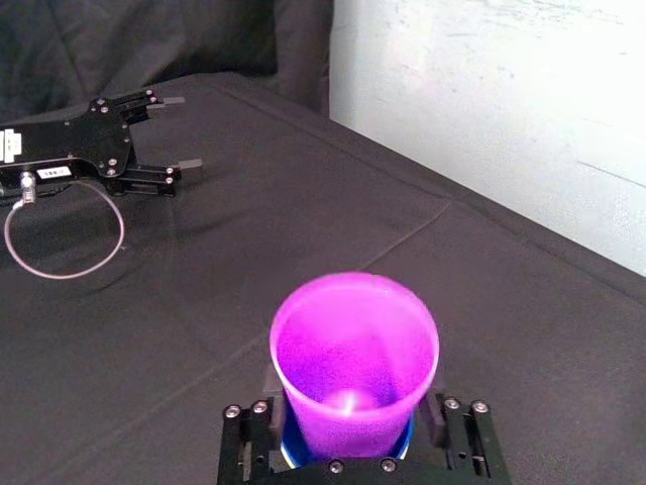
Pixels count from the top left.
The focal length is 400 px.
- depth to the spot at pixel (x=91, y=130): 31.7 centimeters
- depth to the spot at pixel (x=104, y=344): 32.0 centimeters
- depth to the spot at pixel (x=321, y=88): 83.9 centimeters
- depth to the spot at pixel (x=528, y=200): 71.8 centimeters
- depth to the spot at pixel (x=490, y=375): 29.9 centimeters
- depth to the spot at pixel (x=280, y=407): 15.2 centimeters
